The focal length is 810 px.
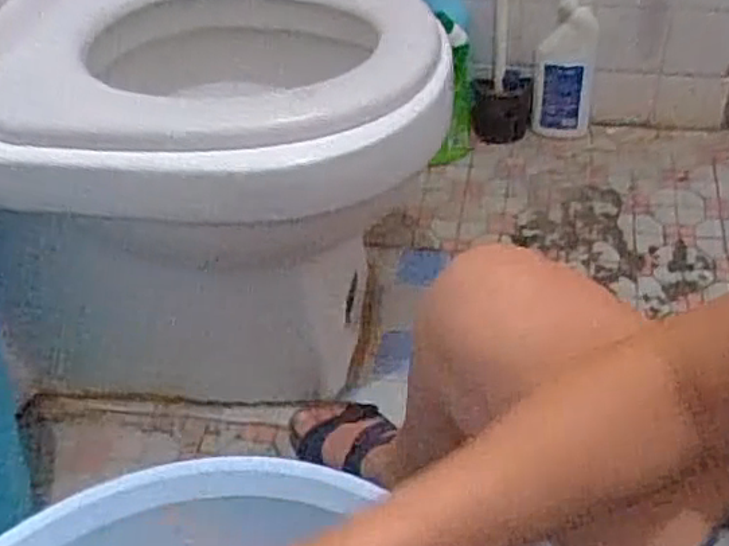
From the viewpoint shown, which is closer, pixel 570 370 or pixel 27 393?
pixel 570 370

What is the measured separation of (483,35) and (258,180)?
2.185ft

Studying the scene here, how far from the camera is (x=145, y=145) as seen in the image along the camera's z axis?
26.44 inches

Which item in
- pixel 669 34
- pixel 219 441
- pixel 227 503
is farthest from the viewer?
pixel 669 34

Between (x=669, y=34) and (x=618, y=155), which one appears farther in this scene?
(x=618, y=155)

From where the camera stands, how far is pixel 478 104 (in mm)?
1239

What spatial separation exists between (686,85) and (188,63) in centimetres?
76.6

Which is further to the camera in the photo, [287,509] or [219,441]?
[219,441]

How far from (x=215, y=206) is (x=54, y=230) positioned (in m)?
0.295

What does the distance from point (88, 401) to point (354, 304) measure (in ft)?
1.117

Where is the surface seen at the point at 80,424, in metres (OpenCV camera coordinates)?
(-0.332, 0.177, 0.996)

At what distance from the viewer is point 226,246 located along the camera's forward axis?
0.742m

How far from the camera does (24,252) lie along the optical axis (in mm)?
895

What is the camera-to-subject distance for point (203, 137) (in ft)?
2.172

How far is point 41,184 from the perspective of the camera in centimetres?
68.4

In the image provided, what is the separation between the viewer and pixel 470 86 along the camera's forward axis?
1.226 meters

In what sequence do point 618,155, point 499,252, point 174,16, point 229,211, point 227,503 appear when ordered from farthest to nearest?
point 618,155 → point 174,16 → point 229,211 → point 227,503 → point 499,252

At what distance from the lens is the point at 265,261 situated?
788 mm

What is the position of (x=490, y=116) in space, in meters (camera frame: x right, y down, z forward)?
(0.199, -0.247, 1.256)

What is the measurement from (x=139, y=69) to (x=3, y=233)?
0.740 feet

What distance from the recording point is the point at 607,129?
128.0 centimetres

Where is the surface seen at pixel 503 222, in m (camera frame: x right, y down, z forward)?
(0.206, -0.075, 1.181)

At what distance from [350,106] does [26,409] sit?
1.949ft
